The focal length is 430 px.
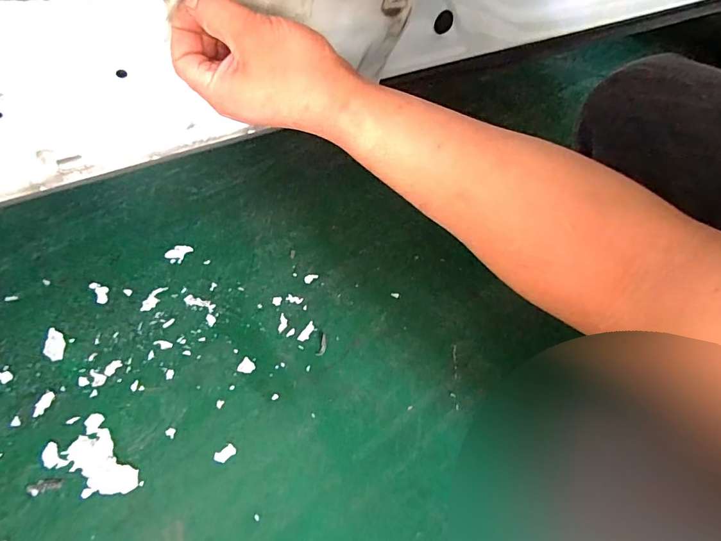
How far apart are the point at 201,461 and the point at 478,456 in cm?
36.2

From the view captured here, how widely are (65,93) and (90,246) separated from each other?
493 mm

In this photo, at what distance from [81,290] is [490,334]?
2.192 feet

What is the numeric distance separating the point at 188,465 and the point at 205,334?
191 millimetres

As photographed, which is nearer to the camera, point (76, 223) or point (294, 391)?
point (294, 391)

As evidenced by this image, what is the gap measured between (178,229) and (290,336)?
1.035ft

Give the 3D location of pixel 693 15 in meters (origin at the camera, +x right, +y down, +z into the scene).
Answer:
(0.629, -0.482, 0.811)

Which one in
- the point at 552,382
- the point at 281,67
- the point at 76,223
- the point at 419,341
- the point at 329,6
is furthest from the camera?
the point at 76,223

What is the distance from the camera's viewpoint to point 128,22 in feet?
1.02

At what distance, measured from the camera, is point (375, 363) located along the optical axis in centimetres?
64.7

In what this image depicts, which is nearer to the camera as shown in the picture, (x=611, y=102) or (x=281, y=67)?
(x=281, y=67)

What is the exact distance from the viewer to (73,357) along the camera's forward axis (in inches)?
24.85

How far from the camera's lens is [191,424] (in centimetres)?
57.8

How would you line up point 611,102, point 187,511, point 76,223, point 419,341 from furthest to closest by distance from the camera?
point 76,223
point 419,341
point 187,511
point 611,102

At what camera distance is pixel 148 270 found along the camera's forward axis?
737 mm

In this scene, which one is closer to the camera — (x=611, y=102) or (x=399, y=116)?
(x=399, y=116)

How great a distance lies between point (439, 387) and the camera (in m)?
0.63

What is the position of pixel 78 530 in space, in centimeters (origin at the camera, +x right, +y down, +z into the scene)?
(-32.8, 30.2, 50.0)

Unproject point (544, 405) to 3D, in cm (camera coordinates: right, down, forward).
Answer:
(25.5, 18.7, 59.5)

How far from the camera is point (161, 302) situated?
2.281 ft

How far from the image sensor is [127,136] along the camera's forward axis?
1.317 feet

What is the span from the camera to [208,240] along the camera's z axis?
78.3cm

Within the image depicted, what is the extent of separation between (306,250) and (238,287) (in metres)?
0.14
